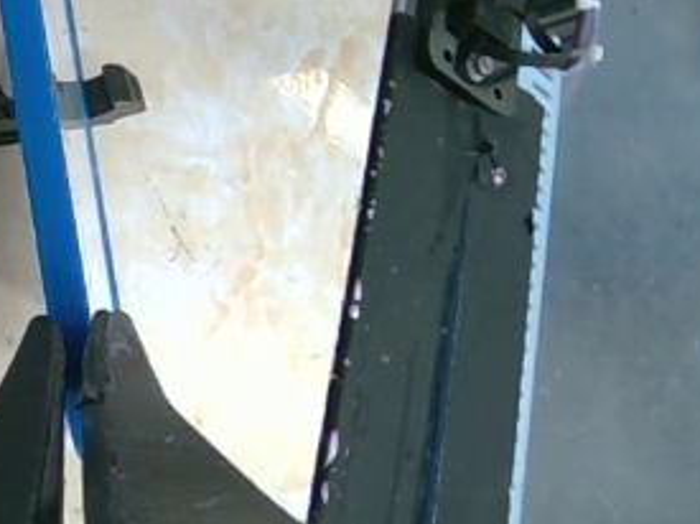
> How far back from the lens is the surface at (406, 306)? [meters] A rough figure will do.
0.50 meters.
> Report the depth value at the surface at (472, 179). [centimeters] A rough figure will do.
55 centimeters.
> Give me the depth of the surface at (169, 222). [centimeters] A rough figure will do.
41 centimeters.
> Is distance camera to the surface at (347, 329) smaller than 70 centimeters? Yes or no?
Yes.
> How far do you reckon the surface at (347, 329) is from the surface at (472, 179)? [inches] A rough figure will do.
5 inches.
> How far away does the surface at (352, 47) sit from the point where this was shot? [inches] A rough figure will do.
20 inches.
